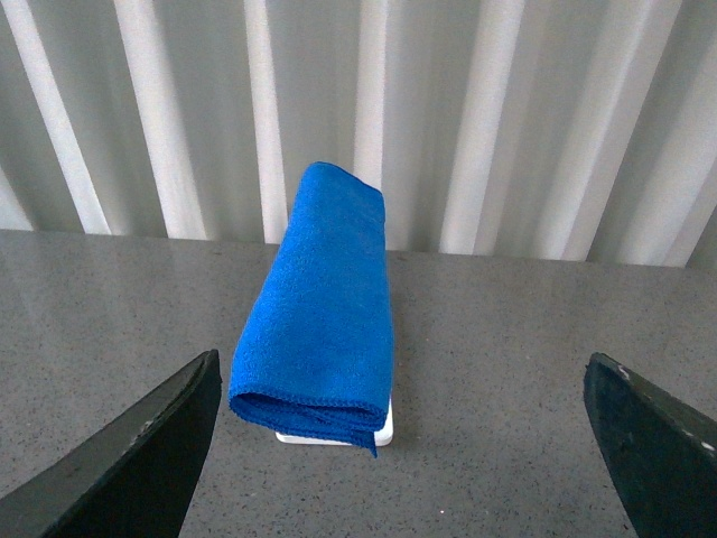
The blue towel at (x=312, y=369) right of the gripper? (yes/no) no
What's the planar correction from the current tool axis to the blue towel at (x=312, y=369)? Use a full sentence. In gripper coordinates, pointing the fingers straight at the blue towel at (x=312, y=369) calls for a shift of 1.5 inches to the left and 5.0 inches down.
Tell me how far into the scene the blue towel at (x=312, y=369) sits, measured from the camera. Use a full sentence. Measured from the camera, the blue towel at (x=312, y=369) is 11.4 inches away.
